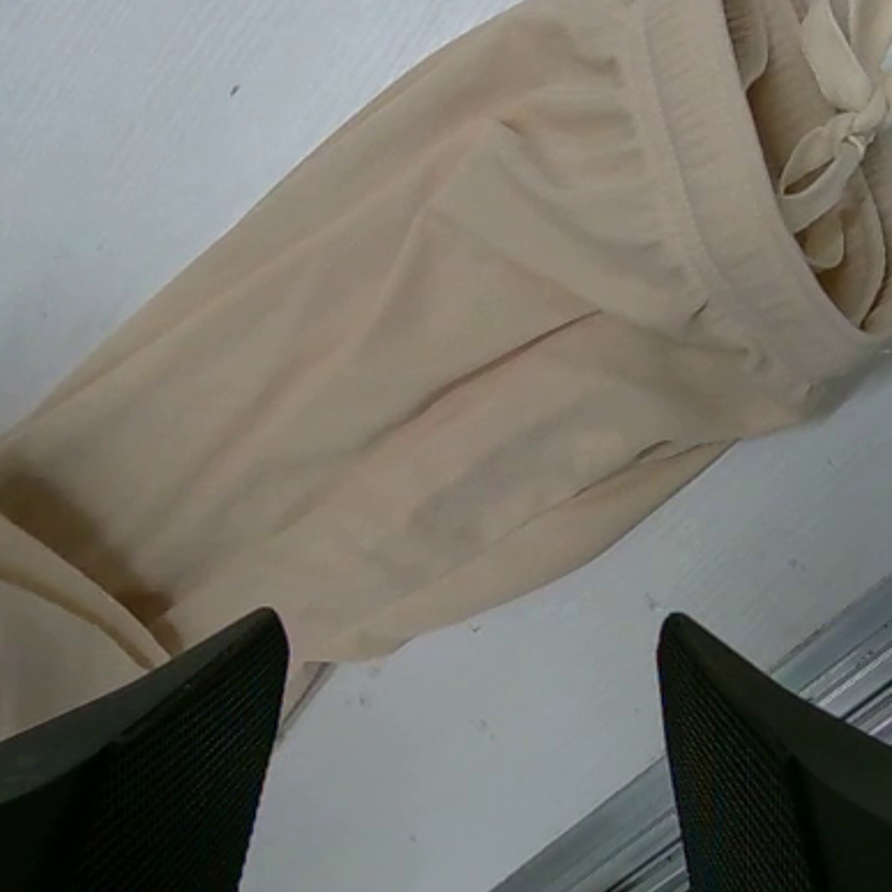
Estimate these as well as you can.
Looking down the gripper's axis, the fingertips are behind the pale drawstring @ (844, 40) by 21.8 centimeters.
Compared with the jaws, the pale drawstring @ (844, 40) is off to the right.
